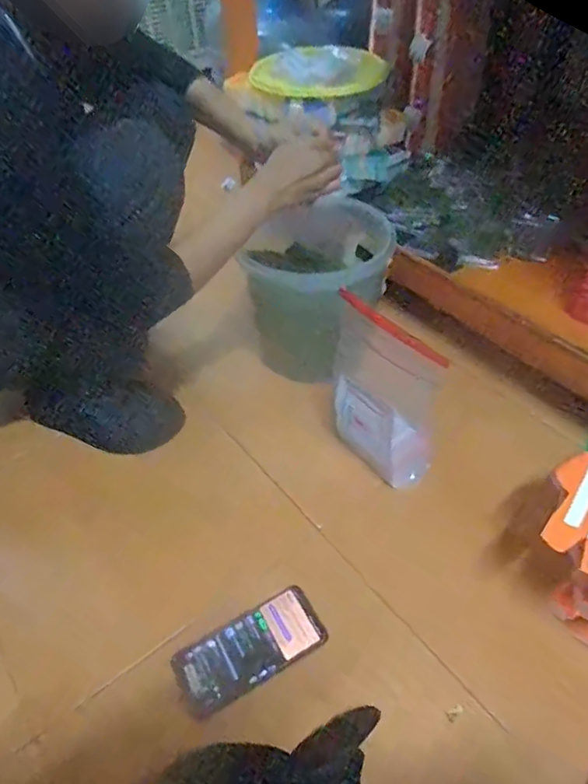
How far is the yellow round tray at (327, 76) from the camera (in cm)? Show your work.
Edges: (249, 71), (390, 71)
Physical size ≈ 27.2 cm
Size in the image = 390 − 249 = 141 px
Focal length ≈ 550 px
Distance from the camera = focal length × physical size ÷ size in the image = 550 × 27.2 ÷ 141 = 106.1 cm
